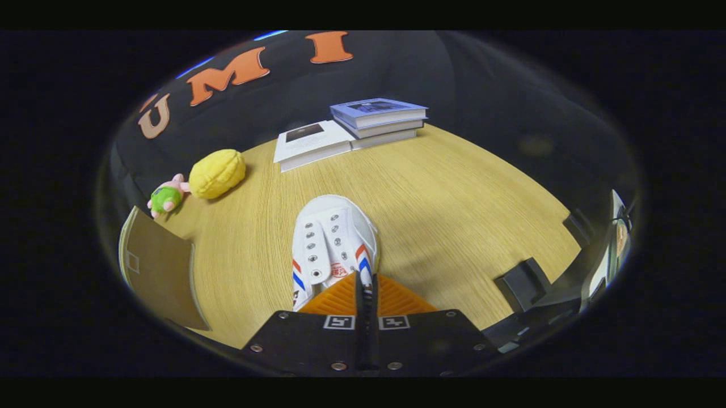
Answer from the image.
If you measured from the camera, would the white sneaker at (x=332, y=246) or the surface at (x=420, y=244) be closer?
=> the white sneaker at (x=332, y=246)
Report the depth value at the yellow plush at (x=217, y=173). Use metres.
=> 0.285 metres
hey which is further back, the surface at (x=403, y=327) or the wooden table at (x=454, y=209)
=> the wooden table at (x=454, y=209)
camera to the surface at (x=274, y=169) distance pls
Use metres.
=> 0.378 metres
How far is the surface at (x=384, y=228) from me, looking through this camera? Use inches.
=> 8.8 inches
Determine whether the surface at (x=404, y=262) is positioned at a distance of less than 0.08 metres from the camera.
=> no
